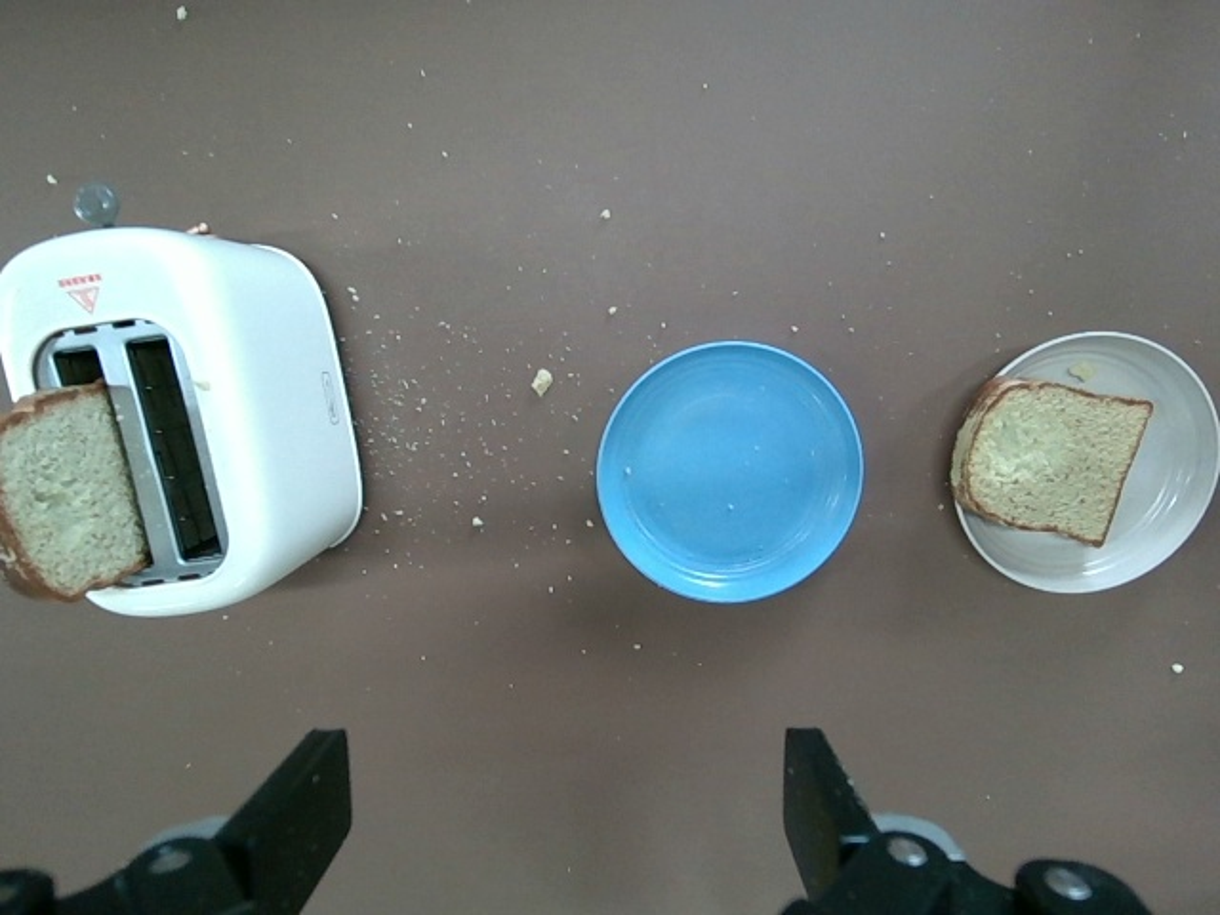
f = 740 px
- the bare blue plate located at (x=731, y=471) width, estimated: 19.8 cm
- the white toaster located at (x=271, y=424) compared to the bare blue plate located at (x=731, y=471), nearer: the white toaster
- lens-to-beige plate located at (x=1179, y=500) distance: 55.3 cm
- measured distance the white toaster located at (x=271, y=424) to the bare blue plate located at (x=731, y=471): 32.0 cm
